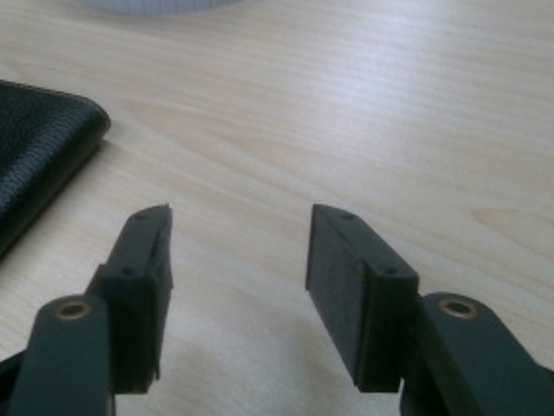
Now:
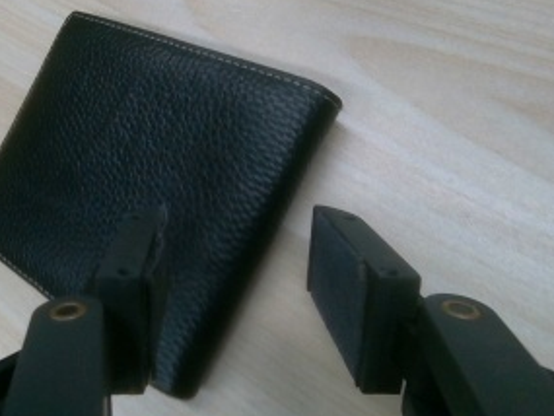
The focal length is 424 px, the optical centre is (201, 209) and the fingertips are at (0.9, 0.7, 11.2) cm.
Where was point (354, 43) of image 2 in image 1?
[131, 105]
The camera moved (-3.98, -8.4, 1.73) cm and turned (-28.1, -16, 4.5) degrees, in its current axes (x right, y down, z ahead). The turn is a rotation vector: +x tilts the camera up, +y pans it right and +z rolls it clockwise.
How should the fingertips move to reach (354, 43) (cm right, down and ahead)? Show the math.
In image 1: (131, 105)
Lens distortion: small
With the camera's turn undone = (131, 105) rotated by (28.1, 16, -4.5) degrees = (230, -166)
Parallax in y = -166 - 43 = -209 px
Pixels from centre = -166 - 209 = -375 px
Depth = (focal length * move down - pixels from centre * move ahead) / parallax = (424 * (-8.4) - (-375) * 1.73) / (-209) = (-3561.6 - (-648.75)) / (-209) = -2912.85 / (-209) = 13.9 cm
Right of the camera = (x - centre x) * depth / focal length = (354 - 201) * 13.9 / 424 = 5.0 cm
Down from the camera = (y - centre y) * depth / focal length = (43 - 209) * 13.9 / 424 = -5.4 cm
From the fingertips = (right, down, depth) - fingertips = (5.0, -5.4, 13.9) - (0.9, 0.7, 11.2) = (4.1, -6.1, 2.7) cm
Between the fingers? no
